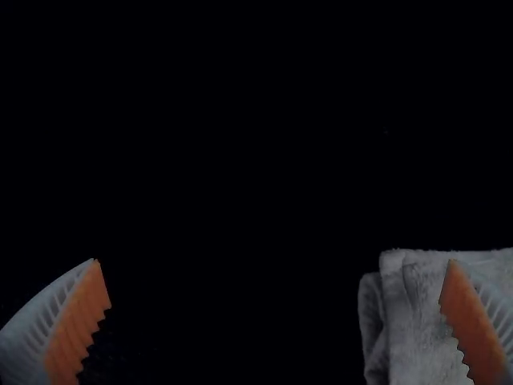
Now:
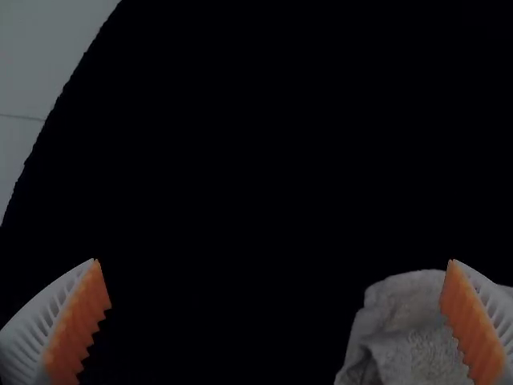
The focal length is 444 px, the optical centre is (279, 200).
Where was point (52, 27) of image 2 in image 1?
out of view
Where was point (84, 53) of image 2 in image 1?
out of view
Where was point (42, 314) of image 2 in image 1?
on the gripper
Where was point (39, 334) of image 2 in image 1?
on the gripper
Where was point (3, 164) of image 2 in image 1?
out of view
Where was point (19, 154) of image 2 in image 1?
out of view
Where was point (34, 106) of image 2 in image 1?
out of view
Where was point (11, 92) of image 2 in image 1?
out of view
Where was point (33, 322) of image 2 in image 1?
on the gripper
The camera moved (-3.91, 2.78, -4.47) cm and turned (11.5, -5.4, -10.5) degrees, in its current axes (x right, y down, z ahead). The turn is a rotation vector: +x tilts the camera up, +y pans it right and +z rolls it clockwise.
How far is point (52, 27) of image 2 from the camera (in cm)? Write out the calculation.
Same point in image 1: out of view, so can't triangulate
Depth by eye ≈ 35.7 cm
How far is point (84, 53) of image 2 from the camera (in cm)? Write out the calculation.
Same point in image 1: out of view, so can't triangulate
Depth by eye ≈ 33.3 cm
